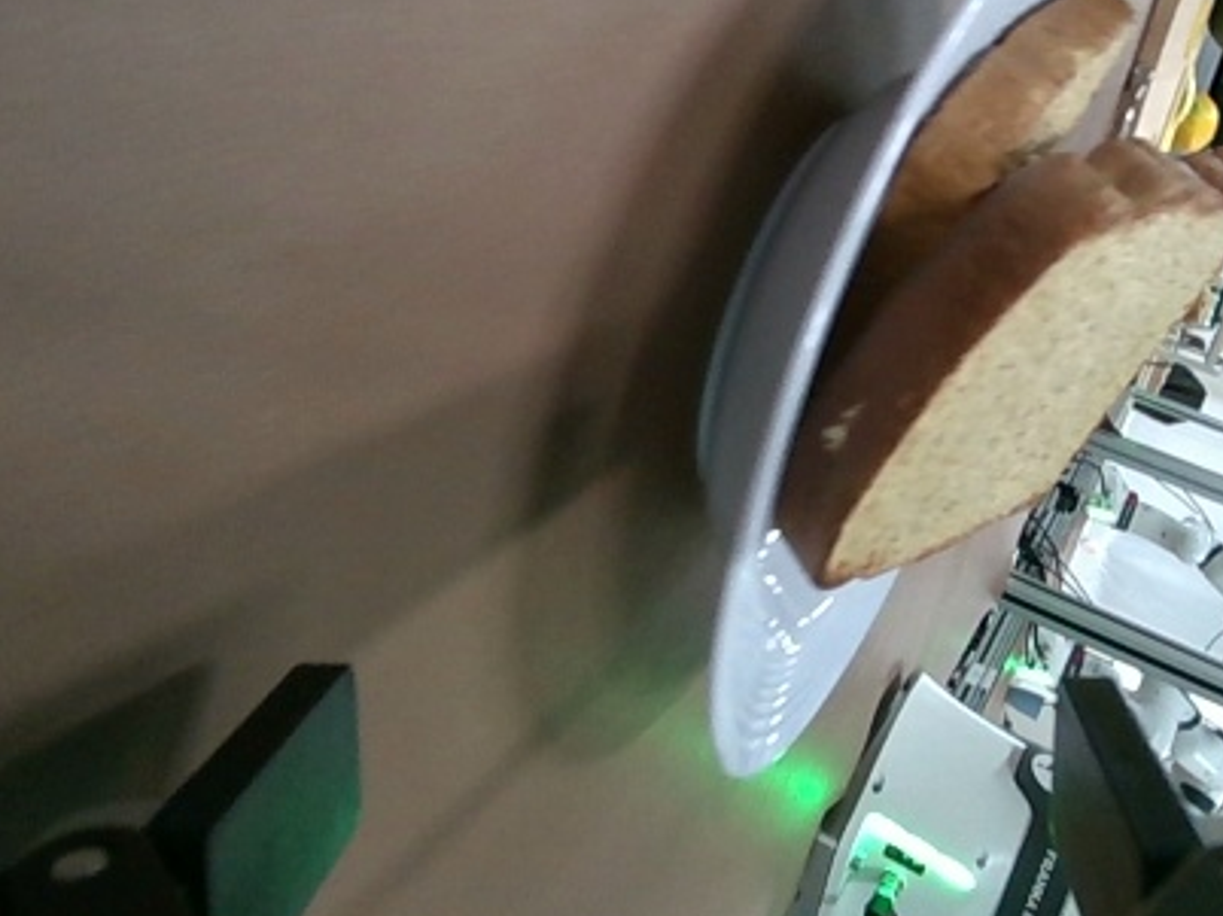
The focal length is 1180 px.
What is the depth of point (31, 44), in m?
0.094
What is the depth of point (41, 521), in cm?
11.0
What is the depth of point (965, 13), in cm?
22.0
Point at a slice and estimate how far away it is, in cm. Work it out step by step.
Position in the image: (993, 363)
Opposite edges: (820, 583), (1155, 154)
Size in pixels = sqrt((1155 - 820)**2 + (583 - 154)**2) = 544 px
True size ~ 11.1 cm
Depth = focal length * true size / size in pixels = 1180 * 11.1 / 544 = 24.1 cm
